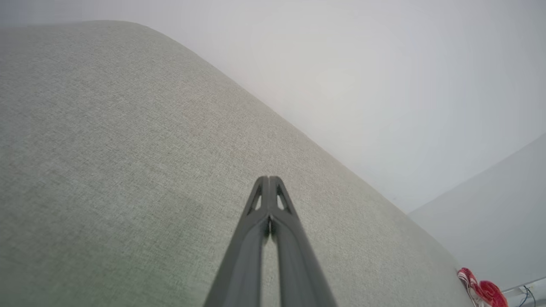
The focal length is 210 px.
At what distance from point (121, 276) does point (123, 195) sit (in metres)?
0.057

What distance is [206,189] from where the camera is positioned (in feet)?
0.681

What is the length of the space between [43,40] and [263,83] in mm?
439

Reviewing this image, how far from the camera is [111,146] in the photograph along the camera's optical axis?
0.591 ft

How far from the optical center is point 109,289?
0.127 meters

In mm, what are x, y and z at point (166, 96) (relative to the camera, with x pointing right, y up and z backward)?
(-132, 66, -265)

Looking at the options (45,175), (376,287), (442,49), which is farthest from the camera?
(442,49)

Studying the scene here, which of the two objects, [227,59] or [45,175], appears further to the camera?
[227,59]

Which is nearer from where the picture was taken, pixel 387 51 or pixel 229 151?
pixel 229 151

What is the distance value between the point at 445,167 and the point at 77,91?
906 millimetres

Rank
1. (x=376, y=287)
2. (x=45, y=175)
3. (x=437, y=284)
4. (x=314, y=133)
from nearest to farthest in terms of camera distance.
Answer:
(x=45, y=175) → (x=376, y=287) → (x=437, y=284) → (x=314, y=133)

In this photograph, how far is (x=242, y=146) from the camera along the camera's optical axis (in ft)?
0.922

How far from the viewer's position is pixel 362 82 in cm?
55.6

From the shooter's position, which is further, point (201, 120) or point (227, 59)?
point (227, 59)

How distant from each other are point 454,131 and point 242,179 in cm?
67.9

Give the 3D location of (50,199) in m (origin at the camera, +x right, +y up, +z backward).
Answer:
(-0.147, -0.034, -0.133)

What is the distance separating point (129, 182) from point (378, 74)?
22.86 inches

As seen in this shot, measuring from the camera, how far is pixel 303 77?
566 mm

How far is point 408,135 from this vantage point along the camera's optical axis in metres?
0.623

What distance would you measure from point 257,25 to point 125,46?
320 millimetres

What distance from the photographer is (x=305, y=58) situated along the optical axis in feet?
1.771

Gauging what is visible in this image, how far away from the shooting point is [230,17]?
50.8cm

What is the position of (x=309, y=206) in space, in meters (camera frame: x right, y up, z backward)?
(0.049, -0.077, -0.274)
